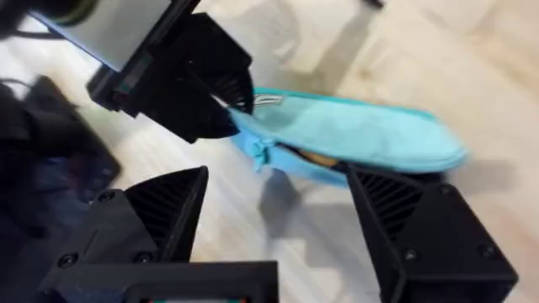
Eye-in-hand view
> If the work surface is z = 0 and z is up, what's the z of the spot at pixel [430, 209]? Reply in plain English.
The spot at pixel [430, 209] is 0.233 metres above the work surface.
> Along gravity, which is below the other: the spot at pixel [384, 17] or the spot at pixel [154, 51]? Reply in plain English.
Of the spot at pixel [384, 17] and the spot at pixel [154, 51], the spot at pixel [384, 17] is lower.
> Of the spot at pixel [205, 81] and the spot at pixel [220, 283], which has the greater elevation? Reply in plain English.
The one that's higher is the spot at pixel [220, 283].
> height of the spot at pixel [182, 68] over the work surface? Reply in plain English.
Relative to the work surface, the height of the spot at pixel [182, 68] is 0.154 metres.
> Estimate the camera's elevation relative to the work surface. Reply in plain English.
The camera is 0.348 metres above the work surface.
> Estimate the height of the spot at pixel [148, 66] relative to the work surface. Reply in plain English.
The spot at pixel [148, 66] is 0.182 metres above the work surface.
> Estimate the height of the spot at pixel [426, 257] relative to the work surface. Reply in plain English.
The spot at pixel [426, 257] is 0.253 metres above the work surface.
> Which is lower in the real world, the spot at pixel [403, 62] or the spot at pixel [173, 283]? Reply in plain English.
Of the spot at pixel [403, 62] and the spot at pixel [173, 283], the spot at pixel [403, 62] is lower.
